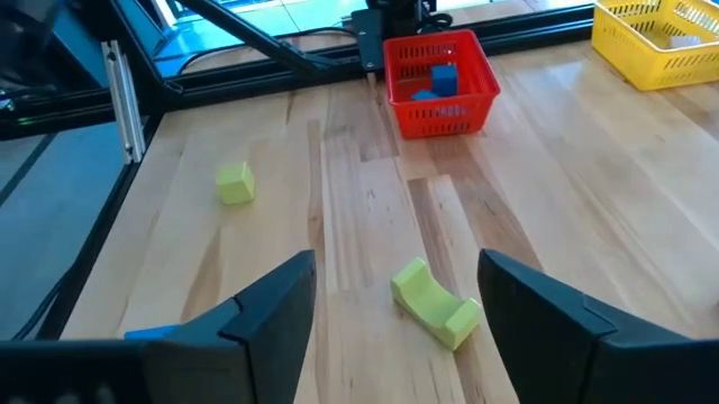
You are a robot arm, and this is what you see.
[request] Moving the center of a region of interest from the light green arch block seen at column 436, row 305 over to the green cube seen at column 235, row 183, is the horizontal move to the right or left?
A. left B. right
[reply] A. left
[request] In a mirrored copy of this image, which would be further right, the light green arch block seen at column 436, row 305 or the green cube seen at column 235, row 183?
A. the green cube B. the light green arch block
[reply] A. the green cube
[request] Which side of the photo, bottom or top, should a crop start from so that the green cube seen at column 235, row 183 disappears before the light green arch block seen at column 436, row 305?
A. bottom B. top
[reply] B. top
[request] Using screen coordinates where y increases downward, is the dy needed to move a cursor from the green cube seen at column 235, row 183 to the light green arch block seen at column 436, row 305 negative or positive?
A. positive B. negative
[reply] A. positive
